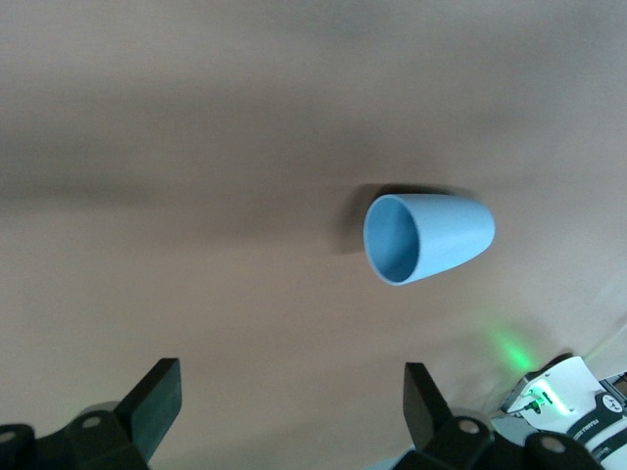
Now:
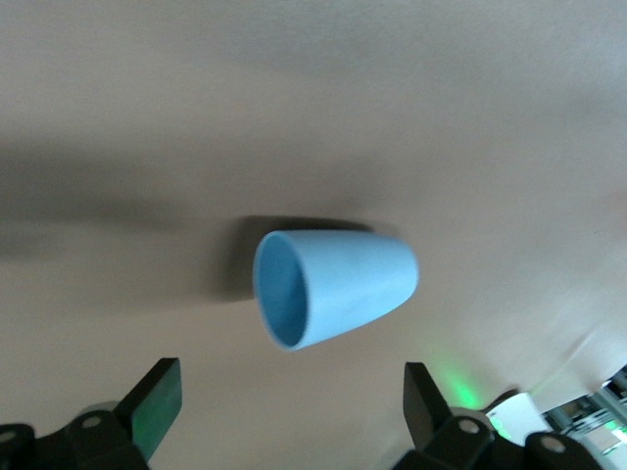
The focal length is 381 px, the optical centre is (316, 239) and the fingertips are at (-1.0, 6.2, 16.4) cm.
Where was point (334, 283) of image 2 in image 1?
[437, 232]
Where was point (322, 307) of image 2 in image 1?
[429, 250]
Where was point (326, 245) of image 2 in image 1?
[428, 204]
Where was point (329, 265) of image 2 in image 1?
[432, 219]
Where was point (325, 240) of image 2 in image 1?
[426, 201]
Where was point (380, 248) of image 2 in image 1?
[467, 208]
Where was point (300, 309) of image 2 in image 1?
[410, 252]
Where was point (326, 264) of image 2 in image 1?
[430, 218]
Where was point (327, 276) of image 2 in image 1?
[432, 226]
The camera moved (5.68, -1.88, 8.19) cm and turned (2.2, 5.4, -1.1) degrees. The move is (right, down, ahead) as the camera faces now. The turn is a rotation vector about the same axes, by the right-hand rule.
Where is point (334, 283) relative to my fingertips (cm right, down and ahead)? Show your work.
Same point in image 1: (437, 232)
Lens distortion: small
Without the rotation = (437, 232) rotated by (-2.2, -5.4, 1.1) degrees = (398, 249)
Parallax in x = 398 - 334 = 64 px
Pixels from centre = 398 - 316 = 82 px
Depth = (focal length × move right - pixels from centre × move ahead) / parallax = (381 × 5.68 - 82 × 8.19) / 64 = (2164.08 - 671.58) / 64 = 1492.5 / 64 = 23.3 cm
Right of the camera = (x - centre x) × depth / focal length = (334 - 316) × 23.3 / 381 = 1.1 cm
Down from the camera = (y - centre y) × depth / focal length = (283 - 239) × 23.3 / 381 = 2.7 cm
Offset = (right, down, depth) - fingertips = (1.1, 2.7, 23.3) - (-1.0, 6.2, 16.4) = (2.1, -3.5, 6.9) cm
Between the fingers? no
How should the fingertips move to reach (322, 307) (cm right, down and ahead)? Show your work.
Same point in image 1: (429, 250)
Lens distortion: small
Without the rotation = (429, 250) rotated by (-2.2, -5.4, 1.1) degrees = (391, 266)
Parallax in x = 391 - 322 = 69 px
Pixels from centre = 391 - 316 = 75 px
Depth = (focal length × move right - pixels from centre × move ahead) / parallax = (381 × 5.68 - 75 × 8.19) / 69 = (2164.08 - 614.25) / 69 = 1549.83 / 69 = 22.5 cm
Right of the camera = (x - centre x) × depth / focal length = (322 - 316) × 22.5 / 381 = 0.4 cm
Down from the camera = (y - centre y) × depth / focal length = (307 - 239) × 22.5 / 381 = 4.0 cm
Offset = (right, down, depth) - fingertips = (0.4, 4.0, 22.5) - (-1.0, 6.2, 16.4) = (1.4, -2.2, 6.1) cm
Between the fingers? no
